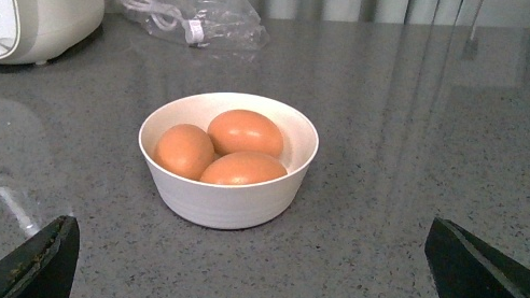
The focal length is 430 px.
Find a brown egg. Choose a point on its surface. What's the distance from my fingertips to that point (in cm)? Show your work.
Where the fingertips would meet: at (244, 230), depth ≈ 10.0 cm
Brown egg: at (247, 167), depth ≈ 25.8 cm
Forward = object depth - fingertip depth = 25.8 - 10.0 = 15.8 cm
Right of the fingertips ≈ 1.4 cm
Down from the fingertips ≈ -0.3 cm
Straight-line distance = √(forward² + right² + down²) = √(15.8² + 1.4² + (-0.3)²) = 15.9 cm
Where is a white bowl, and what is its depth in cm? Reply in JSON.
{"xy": [223, 207], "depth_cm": 25.0}
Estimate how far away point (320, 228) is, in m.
0.276
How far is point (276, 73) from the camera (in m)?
0.496
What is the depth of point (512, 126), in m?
0.391
